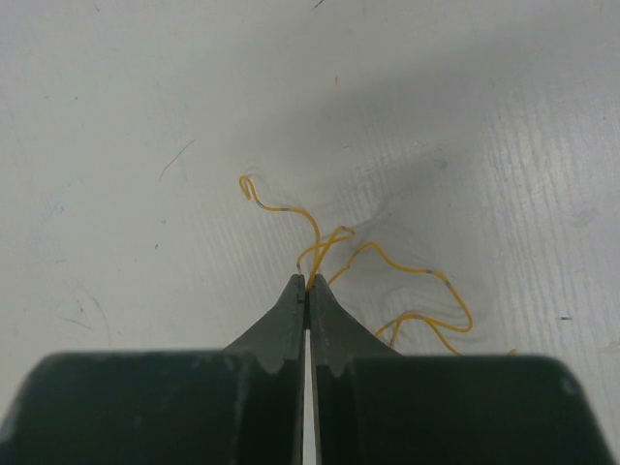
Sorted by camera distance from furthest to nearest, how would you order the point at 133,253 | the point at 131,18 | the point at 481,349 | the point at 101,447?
the point at 133,253 > the point at 131,18 > the point at 481,349 > the point at 101,447

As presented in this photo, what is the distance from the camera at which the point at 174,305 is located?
22.6 cm

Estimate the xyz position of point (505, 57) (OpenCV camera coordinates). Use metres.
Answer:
(0.077, -0.071, 0.148)

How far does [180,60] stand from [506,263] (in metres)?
0.186

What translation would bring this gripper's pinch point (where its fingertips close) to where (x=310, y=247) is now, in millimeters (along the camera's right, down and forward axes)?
(1, -13, 41)

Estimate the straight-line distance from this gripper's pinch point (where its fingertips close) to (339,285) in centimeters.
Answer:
4.3

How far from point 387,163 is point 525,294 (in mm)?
82

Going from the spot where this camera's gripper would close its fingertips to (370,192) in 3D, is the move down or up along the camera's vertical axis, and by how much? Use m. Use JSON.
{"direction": "up", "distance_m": 0.039}

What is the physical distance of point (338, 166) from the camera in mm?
178

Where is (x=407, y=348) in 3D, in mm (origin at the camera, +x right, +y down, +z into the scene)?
(47, 54, 183)

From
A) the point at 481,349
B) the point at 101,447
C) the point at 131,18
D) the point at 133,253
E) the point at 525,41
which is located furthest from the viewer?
the point at 133,253

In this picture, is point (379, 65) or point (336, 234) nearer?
point (379, 65)

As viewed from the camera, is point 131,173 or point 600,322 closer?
point 600,322

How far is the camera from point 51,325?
0.268m

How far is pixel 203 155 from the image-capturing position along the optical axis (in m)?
0.201

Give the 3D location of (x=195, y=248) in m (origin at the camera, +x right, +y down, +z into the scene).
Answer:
(-0.066, 0.006, 0.214)

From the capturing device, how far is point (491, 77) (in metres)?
0.151

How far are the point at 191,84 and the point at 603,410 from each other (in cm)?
24.4

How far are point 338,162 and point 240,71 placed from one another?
0.067m

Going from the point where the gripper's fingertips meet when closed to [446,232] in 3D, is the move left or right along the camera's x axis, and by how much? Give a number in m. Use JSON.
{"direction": "right", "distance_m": 0.061}

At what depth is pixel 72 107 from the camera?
225 mm

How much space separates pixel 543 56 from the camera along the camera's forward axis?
14.4cm

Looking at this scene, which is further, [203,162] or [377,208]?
[203,162]

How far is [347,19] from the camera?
16.5 centimetres

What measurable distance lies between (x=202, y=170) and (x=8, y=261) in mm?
183

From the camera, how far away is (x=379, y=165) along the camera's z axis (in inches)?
6.77

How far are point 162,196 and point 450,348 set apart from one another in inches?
6.79
